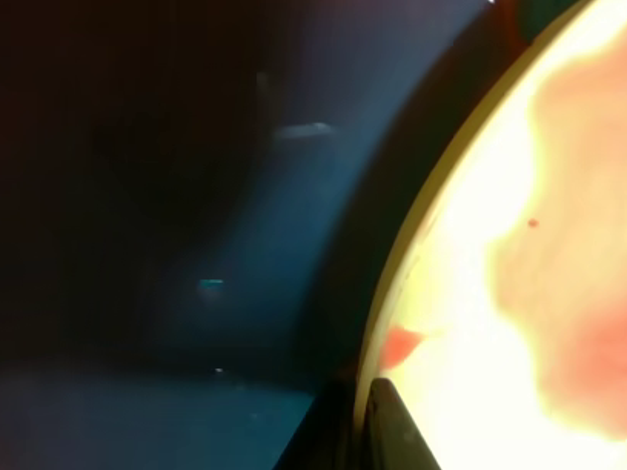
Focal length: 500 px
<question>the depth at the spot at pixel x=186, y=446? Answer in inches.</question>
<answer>Roughly 3.9 in from the viewpoint.</answer>
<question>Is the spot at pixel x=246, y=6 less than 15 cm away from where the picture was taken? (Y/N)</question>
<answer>Y</answer>
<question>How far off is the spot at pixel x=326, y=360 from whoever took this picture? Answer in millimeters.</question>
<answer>Close to 97 mm.</answer>
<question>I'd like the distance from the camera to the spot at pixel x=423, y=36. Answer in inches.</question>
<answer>It's about 3.1 in away.</answer>
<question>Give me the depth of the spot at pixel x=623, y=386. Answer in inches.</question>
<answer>It's 4.9 in away.</answer>
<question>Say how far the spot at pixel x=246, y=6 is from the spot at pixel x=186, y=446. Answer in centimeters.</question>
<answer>About 8.0 cm.</answer>
